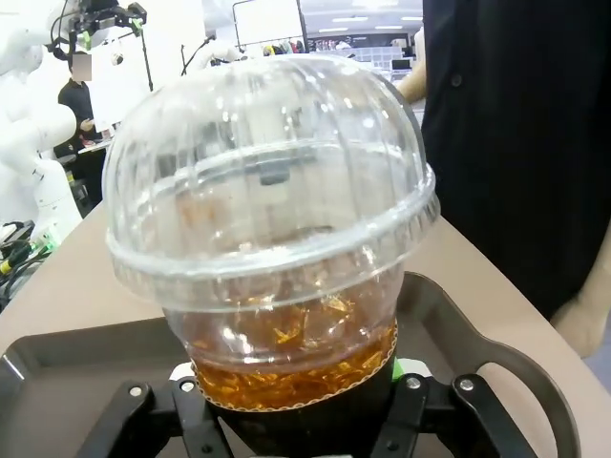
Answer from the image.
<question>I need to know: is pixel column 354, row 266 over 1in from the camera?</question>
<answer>Yes</answer>
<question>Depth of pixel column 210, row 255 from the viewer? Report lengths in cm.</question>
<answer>It's about 7.2cm away.</answer>
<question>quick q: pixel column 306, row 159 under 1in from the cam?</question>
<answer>No</answer>
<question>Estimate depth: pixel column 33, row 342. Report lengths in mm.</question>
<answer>It's about 231mm away.</answer>
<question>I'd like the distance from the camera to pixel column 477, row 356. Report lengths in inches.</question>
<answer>Its depth is about 7.4in.</answer>
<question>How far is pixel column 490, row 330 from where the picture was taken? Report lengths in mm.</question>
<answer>Depth: 232mm.</answer>
